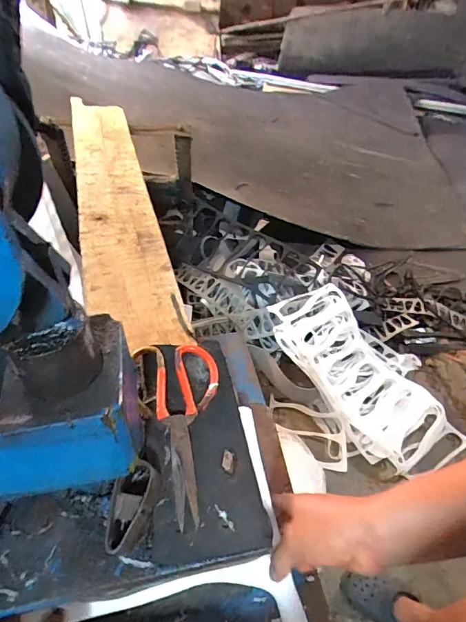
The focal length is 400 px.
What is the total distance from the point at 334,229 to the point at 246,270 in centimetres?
56.2

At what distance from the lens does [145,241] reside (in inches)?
35.50

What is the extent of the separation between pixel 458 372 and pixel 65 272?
5.144 feet

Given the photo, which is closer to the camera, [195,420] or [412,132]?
[195,420]

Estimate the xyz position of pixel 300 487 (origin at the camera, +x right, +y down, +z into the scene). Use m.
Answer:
(0.173, 0.450, 1.034)

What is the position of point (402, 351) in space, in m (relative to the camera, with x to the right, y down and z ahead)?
(0.662, 0.157, 1.577)

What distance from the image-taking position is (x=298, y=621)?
0.40 metres

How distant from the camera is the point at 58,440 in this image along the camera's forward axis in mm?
305

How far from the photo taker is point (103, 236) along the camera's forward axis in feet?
2.94

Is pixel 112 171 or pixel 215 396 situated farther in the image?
pixel 112 171

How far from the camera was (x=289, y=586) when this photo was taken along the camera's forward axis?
0.41 m

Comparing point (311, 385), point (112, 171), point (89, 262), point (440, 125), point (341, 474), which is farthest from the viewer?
point (440, 125)

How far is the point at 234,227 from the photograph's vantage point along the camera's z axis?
5.884ft

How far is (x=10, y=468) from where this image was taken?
318mm

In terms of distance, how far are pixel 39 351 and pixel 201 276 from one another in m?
1.33

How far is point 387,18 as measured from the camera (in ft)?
6.99

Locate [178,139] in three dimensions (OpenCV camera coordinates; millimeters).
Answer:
(-198, -626, 1478)

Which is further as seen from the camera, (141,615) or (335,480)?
(335,480)

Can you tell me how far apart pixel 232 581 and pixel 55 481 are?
22.5cm

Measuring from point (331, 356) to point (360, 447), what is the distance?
12.35 inches

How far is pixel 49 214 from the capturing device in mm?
1527

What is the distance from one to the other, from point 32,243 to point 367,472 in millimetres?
1288

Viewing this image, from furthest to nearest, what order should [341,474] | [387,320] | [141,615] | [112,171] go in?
[387,320] > [341,474] > [112,171] > [141,615]
